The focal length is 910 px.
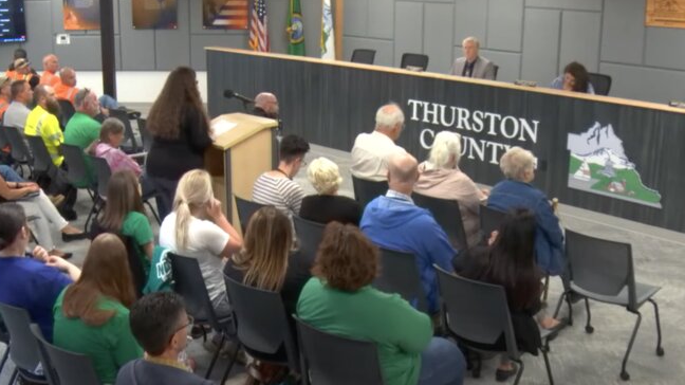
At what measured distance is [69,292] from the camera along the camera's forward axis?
4.09 m

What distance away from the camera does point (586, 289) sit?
5.59 m

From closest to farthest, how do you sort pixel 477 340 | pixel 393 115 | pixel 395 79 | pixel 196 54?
pixel 477 340
pixel 393 115
pixel 395 79
pixel 196 54

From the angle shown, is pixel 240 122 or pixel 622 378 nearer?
pixel 622 378

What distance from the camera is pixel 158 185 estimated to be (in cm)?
694

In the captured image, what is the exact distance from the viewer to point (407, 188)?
5.40 metres

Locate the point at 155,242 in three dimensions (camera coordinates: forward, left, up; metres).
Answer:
(7.82, 1.61, -0.43)

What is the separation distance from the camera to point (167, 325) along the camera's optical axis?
3.34 metres

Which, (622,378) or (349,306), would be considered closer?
(349,306)

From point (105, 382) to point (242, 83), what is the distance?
852cm

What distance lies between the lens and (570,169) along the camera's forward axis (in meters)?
8.71

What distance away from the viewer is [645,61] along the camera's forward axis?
1131 centimetres

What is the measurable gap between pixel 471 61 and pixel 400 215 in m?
6.05

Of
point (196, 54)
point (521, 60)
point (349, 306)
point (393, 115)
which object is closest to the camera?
point (349, 306)

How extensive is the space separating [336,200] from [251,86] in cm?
673

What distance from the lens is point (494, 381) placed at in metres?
5.38

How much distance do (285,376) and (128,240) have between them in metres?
1.21

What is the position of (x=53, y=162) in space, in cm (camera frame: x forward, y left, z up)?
(848, 272, 28)

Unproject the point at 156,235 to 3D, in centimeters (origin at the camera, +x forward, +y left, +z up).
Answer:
(802, 165, -38)

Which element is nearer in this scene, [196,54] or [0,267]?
[0,267]

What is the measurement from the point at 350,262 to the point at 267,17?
38.7 ft

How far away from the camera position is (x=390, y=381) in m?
3.98

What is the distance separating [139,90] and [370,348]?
12565 millimetres
